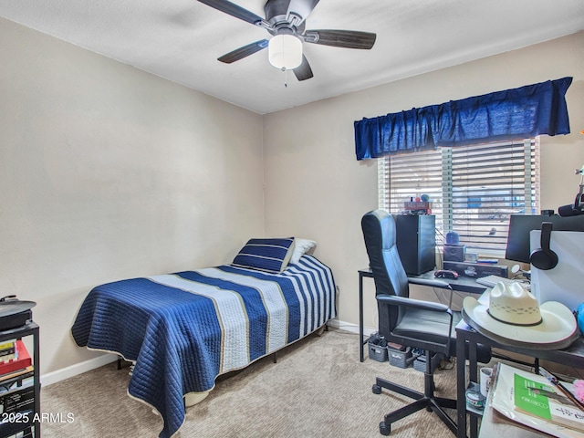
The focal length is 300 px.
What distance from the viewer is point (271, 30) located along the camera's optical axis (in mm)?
1743

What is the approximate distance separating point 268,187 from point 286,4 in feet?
7.73

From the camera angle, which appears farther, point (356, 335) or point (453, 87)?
point (356, 335)

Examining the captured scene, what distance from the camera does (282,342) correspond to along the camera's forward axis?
236 cm

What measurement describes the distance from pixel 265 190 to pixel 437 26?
242cm

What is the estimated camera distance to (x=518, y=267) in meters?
2.17

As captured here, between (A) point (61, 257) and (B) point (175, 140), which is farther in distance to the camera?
(B) point (175, 140)

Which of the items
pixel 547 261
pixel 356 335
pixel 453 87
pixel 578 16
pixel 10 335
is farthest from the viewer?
pixel 356 335

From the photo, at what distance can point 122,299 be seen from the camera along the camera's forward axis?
2.03 m

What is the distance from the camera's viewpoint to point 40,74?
82.7 inches

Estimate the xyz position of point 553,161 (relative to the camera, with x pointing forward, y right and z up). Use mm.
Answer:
(2137, 1854, 404)

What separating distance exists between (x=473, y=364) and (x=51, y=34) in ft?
10.8

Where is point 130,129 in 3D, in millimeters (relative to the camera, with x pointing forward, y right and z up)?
(2574, -1376, 768)

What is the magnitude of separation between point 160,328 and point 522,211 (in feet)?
8.68

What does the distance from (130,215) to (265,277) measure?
1268mm

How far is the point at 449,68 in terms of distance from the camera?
2557mm

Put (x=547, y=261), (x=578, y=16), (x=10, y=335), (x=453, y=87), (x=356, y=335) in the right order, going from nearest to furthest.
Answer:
(x=547, y=261), (x=10, y=335), (x=578, y=16), (x=453, y=87), (x=356, y=335)

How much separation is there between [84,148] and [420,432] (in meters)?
2.93

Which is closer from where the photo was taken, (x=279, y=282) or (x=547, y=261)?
(x=547, y=261)

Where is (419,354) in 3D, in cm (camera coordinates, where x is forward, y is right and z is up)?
(236, 100, -106)

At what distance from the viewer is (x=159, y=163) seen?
2.77m

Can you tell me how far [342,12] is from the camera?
74.5 inches

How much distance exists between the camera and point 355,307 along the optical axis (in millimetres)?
3072
